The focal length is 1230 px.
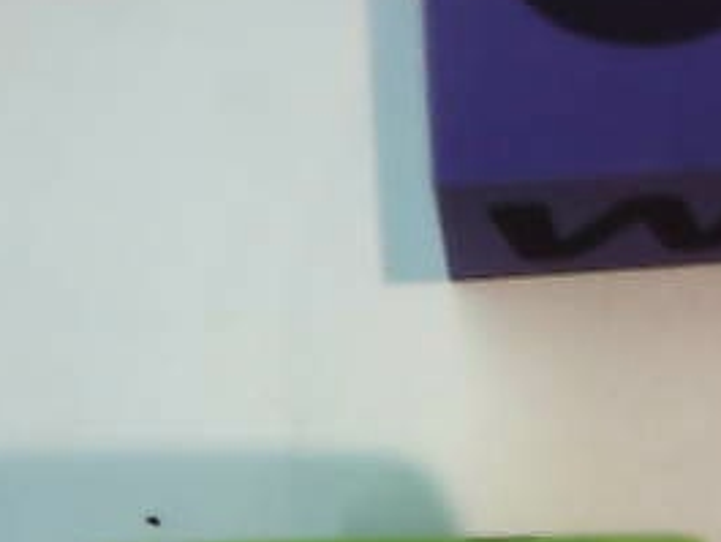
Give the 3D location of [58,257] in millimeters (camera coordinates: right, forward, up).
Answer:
(-41, 179, 2)

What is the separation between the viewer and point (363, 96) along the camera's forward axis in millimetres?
179

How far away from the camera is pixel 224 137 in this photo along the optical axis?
0.591ft

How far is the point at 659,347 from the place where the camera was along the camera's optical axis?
168 mm

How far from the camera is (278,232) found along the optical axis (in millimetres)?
177

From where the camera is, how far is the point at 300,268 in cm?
17.5

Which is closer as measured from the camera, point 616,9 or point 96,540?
point 616,9

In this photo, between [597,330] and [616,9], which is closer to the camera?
[616,9]

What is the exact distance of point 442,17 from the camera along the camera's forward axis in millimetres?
127

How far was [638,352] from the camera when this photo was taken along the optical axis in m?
0.168

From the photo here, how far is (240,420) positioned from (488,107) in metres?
0.067

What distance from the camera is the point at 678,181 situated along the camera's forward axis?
0.125 meters

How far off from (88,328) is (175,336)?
1.2 cm

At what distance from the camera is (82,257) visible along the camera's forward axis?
0.587 feet

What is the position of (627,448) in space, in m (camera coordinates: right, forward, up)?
(0.036, 0.166, -0.024)

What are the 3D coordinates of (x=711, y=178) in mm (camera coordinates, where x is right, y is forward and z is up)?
(36, 124, 10)

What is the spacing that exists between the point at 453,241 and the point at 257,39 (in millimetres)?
51

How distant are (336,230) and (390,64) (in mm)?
25

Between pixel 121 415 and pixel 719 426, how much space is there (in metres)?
0.082

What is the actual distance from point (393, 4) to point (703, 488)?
8.2cm
